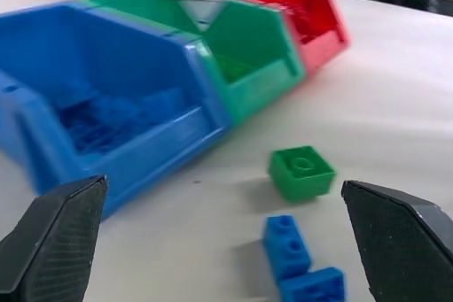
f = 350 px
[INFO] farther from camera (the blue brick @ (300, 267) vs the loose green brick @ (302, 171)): The loose green brick
